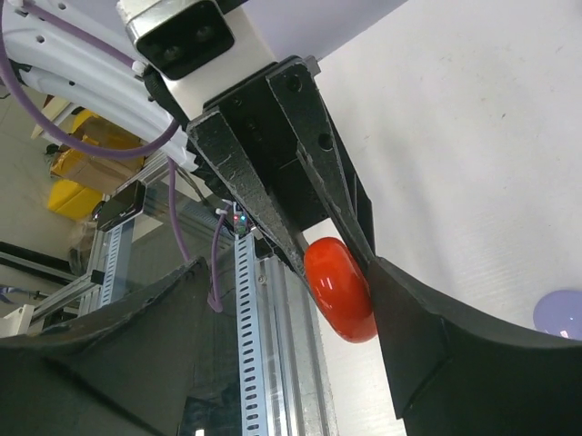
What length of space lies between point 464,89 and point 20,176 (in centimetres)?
257.6

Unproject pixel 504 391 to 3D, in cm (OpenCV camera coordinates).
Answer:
(3.5, 2.8, 5.7)

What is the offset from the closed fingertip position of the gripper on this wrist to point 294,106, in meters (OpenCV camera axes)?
(0.002, -0.075, 0.030)

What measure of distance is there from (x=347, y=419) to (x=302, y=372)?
72 mm

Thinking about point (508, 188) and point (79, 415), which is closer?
point (79, 415)

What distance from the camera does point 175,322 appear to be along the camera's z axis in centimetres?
10.5

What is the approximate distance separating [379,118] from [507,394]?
18.49 inches

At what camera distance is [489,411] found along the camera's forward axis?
0.206ft

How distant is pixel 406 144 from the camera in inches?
17.46

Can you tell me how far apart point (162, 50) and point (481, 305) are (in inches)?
12.82

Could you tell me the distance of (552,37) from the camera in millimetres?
389

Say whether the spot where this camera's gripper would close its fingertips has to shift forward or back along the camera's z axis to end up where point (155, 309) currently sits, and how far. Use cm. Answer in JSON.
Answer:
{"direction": "back", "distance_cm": 6.0}

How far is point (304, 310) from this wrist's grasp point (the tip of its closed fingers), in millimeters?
300

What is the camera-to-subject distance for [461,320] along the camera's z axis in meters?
0.080

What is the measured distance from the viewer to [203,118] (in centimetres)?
17.9

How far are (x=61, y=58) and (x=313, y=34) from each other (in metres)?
0.483

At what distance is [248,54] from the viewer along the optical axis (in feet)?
0.617

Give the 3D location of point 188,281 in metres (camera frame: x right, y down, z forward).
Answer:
(-0.035, 0.020, 0.118)

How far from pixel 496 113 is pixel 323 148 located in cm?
30.6

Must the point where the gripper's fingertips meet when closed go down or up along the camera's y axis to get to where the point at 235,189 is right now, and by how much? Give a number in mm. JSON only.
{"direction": "up", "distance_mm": 34}

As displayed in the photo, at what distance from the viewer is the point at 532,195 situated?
33.6 cm

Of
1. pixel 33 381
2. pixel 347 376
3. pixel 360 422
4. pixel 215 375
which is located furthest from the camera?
pixel 215 375

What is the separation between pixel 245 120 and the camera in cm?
19.4

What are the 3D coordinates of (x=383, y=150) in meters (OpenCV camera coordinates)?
(0.118, -0.092, 0.460)

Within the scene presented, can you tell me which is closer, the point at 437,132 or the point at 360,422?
the point at 360,422

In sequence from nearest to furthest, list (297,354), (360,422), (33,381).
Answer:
(33,381) → (360,422) → (297,354)

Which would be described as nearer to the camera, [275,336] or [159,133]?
[159,133]
